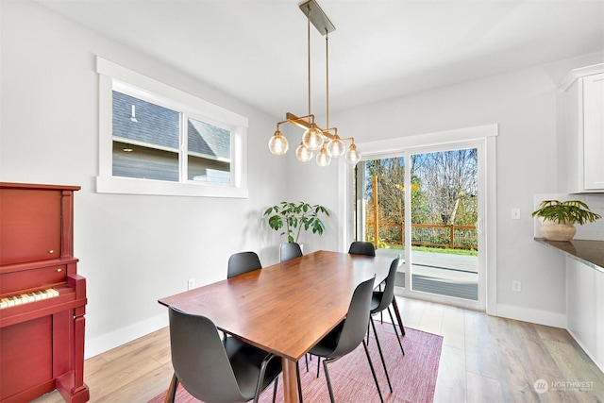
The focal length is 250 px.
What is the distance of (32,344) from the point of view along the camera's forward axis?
156cm

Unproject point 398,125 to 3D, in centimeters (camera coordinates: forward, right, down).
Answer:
(337, 128, -100)

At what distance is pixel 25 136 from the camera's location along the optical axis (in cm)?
177

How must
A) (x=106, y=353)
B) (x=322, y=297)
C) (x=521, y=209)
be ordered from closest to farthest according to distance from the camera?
1. (x=322, y=297)
2. (x=106, y=353)
3. (x=521, y=209)

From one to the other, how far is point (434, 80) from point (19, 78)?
12.1 ft

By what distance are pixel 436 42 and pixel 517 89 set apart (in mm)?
1217

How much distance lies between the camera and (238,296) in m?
1.51

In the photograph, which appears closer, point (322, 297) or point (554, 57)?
point (322, 297)

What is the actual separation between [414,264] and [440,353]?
134cm

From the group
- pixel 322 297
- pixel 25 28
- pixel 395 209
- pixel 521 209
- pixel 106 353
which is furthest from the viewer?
pixel 395 209

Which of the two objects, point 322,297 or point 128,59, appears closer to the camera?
point 322,297

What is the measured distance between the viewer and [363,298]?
4.47ft

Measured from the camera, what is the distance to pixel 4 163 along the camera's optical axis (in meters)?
1.69

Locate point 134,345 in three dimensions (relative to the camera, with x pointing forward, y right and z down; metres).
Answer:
(2.22, -1.46, 1.26)

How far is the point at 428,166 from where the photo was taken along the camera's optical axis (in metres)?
3.28

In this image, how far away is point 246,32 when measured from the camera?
211 centimetres

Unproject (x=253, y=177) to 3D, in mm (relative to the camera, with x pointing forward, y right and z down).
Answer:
(3678, -702, -341)

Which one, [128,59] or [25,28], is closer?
[25,28]

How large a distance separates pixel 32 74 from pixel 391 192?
3711 millimetres

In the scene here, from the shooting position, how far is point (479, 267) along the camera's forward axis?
2982 mm

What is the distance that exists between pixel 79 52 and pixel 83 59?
55 millimetres

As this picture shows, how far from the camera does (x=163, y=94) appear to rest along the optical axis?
2.56 metres

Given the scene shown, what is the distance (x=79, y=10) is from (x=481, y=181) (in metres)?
4.07
